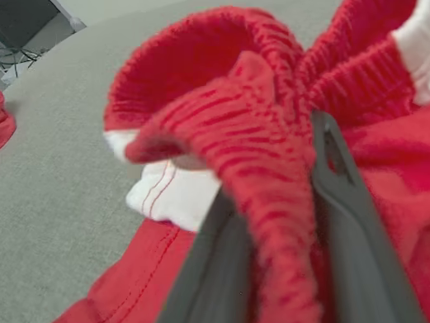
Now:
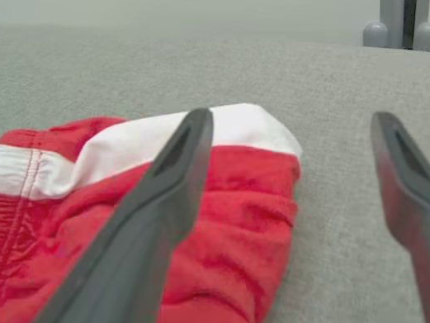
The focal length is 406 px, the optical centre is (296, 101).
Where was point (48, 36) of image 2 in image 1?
[151, 17]
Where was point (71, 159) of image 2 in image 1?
moved
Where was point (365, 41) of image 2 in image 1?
out of view
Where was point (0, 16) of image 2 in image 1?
[105, 18]
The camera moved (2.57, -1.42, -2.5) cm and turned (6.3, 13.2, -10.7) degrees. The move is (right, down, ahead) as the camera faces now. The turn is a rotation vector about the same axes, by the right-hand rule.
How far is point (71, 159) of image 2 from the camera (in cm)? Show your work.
Same point in image 1: it moved, so can't triangulate
Estimated depth: about 18.1 cm
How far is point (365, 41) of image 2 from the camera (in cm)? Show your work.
Same point in image 1: out of view, so can't triangulate
Estimated depth: about 63.0 cm
